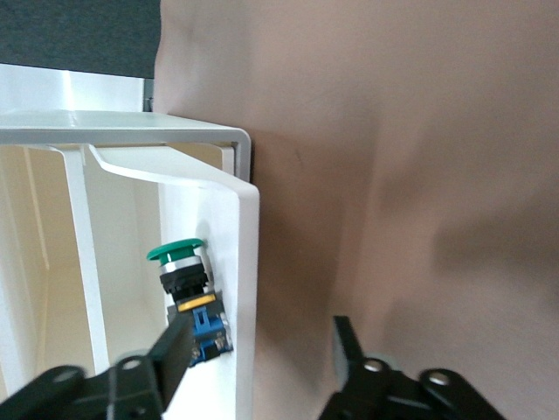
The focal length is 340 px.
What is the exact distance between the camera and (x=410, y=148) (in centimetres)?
18.3

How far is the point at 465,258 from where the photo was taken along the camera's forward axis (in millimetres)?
163

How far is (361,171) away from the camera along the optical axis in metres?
0.22

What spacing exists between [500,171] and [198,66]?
0.41 meters

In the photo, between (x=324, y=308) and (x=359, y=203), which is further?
(x=324, y=308)

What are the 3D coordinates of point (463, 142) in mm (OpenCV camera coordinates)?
(85, -34, 159)

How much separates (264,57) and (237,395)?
269 mm

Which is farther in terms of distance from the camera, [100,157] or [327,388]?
[327,388]

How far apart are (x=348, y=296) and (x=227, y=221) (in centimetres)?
11.0

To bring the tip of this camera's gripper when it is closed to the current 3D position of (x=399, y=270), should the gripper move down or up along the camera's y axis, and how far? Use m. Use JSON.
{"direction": "up", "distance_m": 0.029}

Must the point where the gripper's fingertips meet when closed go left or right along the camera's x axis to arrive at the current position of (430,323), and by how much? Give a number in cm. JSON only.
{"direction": "right", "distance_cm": 9.1}

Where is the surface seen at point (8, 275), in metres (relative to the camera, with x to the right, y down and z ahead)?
(-0.267, 0.060, 0.327)

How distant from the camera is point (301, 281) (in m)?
0.29

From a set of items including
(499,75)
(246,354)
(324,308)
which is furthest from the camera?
(324,308)

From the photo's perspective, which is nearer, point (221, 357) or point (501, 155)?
point (501, 155)

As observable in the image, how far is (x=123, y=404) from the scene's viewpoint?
0.282 feet

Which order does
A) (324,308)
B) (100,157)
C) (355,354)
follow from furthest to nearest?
(324,308), (100,157), (355,354)

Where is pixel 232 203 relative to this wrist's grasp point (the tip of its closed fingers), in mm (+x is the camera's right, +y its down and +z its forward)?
(-14, -67, 0)

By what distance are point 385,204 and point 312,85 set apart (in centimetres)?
10.9

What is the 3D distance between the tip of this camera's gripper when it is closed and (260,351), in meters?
0.22

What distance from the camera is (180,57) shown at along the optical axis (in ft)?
1.67

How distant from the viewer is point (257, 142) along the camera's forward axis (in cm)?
33.0

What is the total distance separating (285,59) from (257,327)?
0.884 ft

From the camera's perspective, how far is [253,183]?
1.135 feet

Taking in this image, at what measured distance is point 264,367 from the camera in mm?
364

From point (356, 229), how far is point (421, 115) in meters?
0.08

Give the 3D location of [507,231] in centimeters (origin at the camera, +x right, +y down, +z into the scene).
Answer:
(9.8, 0.8, 14.6)
